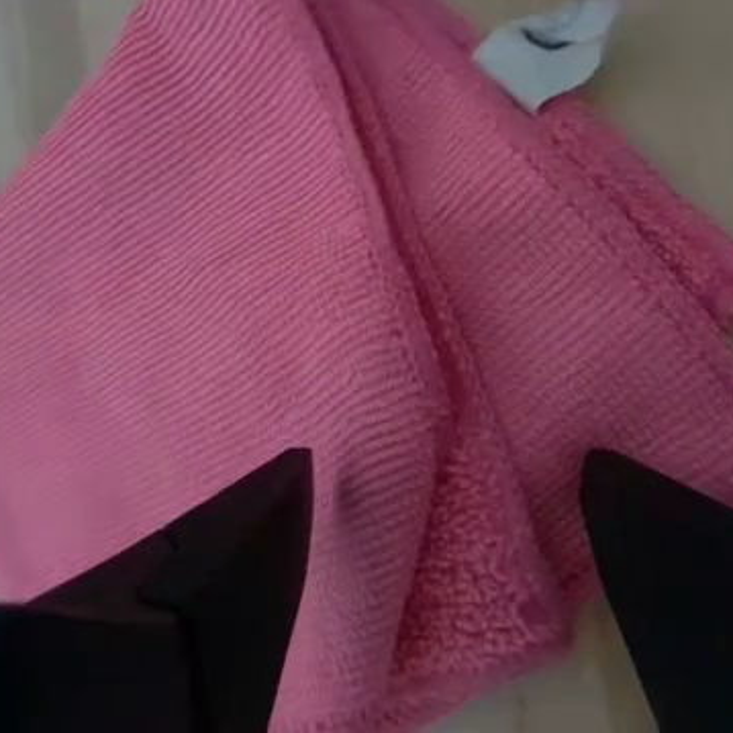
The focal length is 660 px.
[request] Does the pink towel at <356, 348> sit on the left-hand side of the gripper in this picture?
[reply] yes
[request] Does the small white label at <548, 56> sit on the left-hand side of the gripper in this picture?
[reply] no
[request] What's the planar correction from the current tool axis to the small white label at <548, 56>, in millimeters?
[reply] right 15 mm, up 68 mm
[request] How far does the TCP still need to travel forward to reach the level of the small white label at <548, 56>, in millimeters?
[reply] 29 mm
